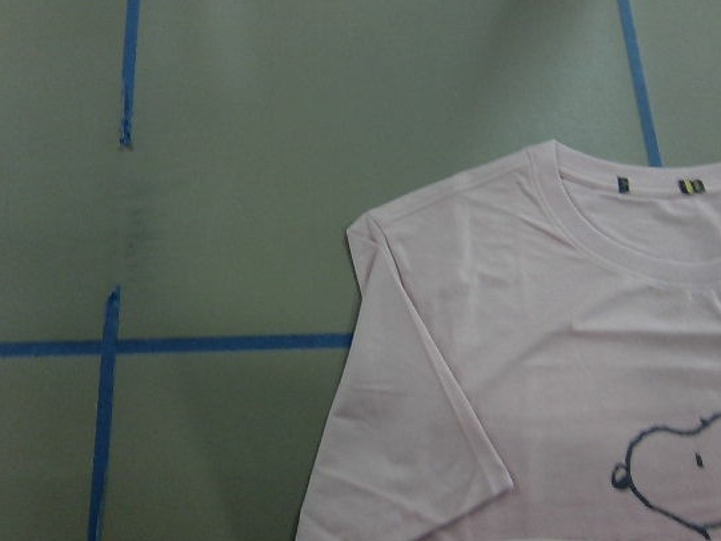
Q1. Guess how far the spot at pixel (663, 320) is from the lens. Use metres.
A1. 0.433 metres

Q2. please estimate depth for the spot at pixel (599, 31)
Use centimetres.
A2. 50.2 centimetres

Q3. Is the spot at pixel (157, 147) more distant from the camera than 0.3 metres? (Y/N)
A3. Y

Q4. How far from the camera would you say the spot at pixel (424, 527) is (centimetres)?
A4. 38.7 centimetres

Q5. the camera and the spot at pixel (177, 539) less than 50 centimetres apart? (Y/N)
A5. Y

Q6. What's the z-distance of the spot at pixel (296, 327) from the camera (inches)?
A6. 16.7 inches

